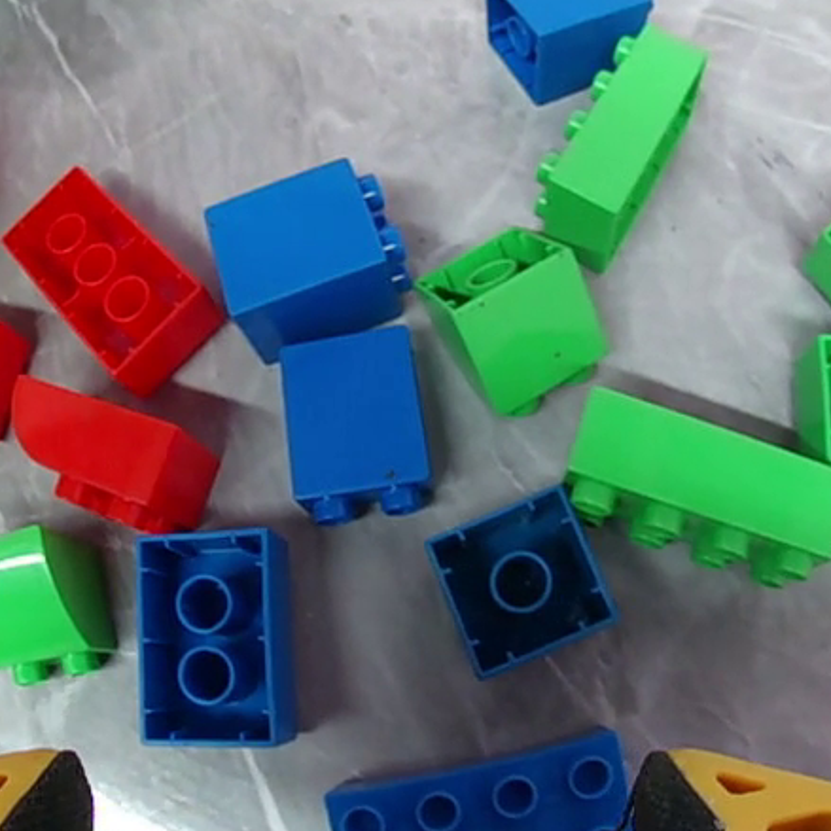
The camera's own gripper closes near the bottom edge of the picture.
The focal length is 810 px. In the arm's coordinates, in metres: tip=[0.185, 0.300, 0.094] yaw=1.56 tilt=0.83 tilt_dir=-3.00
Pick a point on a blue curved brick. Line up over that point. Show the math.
Blue curved brick: at (479, 818)
Spot straight below the gripper: (427, 742)
Error right in the picture ≈ 0.012 m
Error up in the picture ≈ -0.016 m
Picture right, in the arm's axes = (cos(yaw), sin(yaw)) = (cos(1.56), sin(1.56)) = (0.011, 1.000)
Picture up, in the arm's axes = (-sin(yaw), cos(yaw)) = (-1.000, 0.011)
Move = error right × picture right + error up × picture up = 0.012 × (0.011, 1.000) + (-0.016) × (-1.000, 0.011) = (0.016, 0.012) m
New position = tip + move = (0.185, 0.300) + (0.016, 0.012) = (0.201, 0.312) m
Length of the move = √(0.016² + 0.012²) = 0.02000 m
Lined up to begin with (within 0.02 m)? 0.02000 ≥ 0.02, so no
